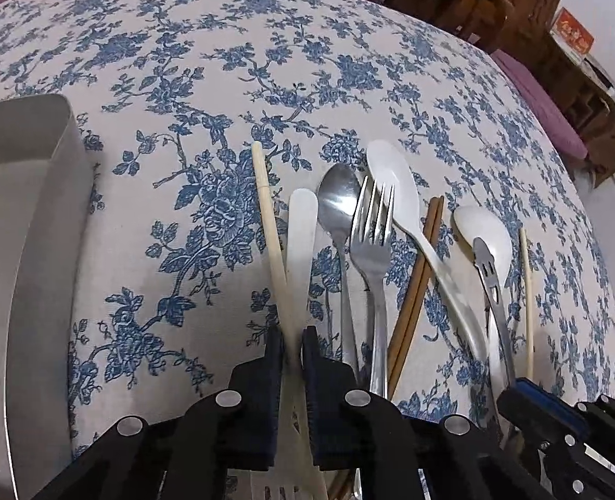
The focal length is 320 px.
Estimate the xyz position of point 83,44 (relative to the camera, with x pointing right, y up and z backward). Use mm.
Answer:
(-215, 204, -205)

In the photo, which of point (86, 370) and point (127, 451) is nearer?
point (127, 451)

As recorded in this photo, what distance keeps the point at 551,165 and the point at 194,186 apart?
45.4 centimetres

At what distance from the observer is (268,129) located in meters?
0.20

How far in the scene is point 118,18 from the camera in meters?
0.23

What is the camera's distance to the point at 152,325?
13.4cm

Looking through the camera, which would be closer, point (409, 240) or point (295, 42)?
point (409, 240)

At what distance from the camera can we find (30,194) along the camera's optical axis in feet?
0.45

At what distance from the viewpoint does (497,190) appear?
25.8 centimetres

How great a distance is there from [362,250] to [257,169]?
7.8cm

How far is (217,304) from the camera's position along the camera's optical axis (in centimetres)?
14.8

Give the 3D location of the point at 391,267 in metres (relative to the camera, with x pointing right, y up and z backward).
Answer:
(0.050, -0.010, -0.186)

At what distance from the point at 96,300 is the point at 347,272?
0.13 m

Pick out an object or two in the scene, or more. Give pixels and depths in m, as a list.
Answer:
- blue-flowered tablecloth (241, 59): 0.238 m
- pale chopstick (270, 226): 0.167 m
- grey metal tray (49, 194): 0.098 m
- steel spoon (337, 200): 0.183 m
- white plastic fork (302, 236): 0.173 m

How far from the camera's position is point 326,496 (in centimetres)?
11.7

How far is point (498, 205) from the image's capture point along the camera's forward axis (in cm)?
25.1

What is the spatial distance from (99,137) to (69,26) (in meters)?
0.23
